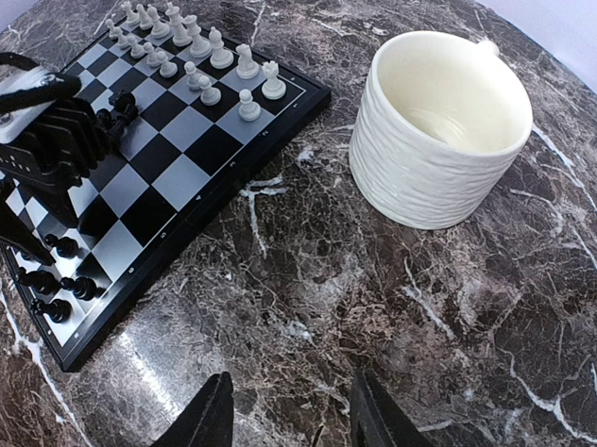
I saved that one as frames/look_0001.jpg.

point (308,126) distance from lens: 9 inches
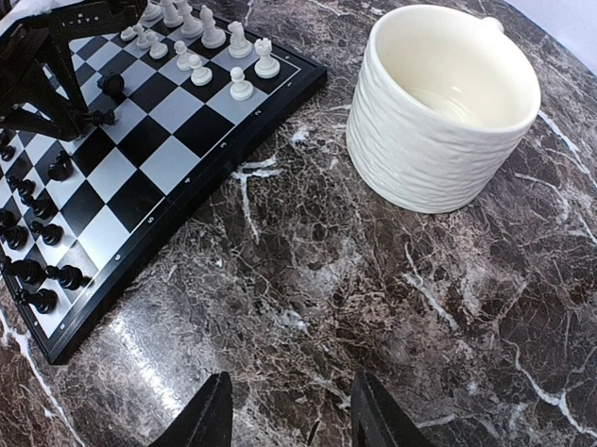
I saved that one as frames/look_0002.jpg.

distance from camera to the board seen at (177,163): 8 inches
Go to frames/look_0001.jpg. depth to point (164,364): 7 inches
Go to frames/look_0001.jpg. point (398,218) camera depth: 8 inches
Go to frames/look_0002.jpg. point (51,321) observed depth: 6 inches
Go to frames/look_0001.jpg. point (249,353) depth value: 7 inches
